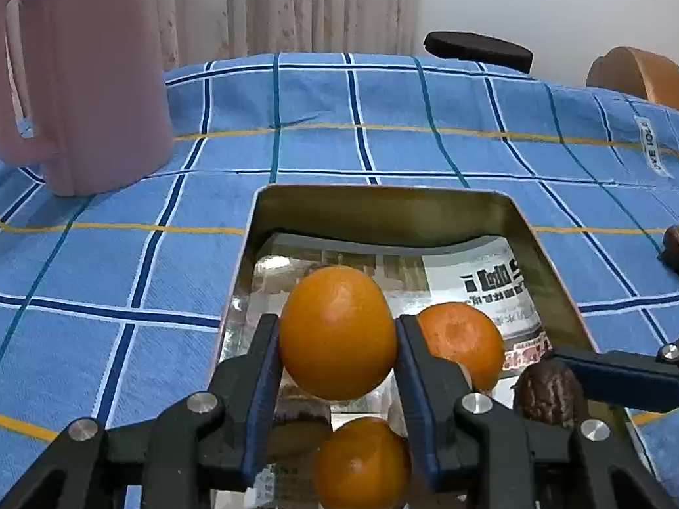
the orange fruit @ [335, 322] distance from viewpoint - 10.3 centimeters.
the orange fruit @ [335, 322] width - 3.2 centimeters.
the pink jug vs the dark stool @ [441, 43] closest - The pink jug.
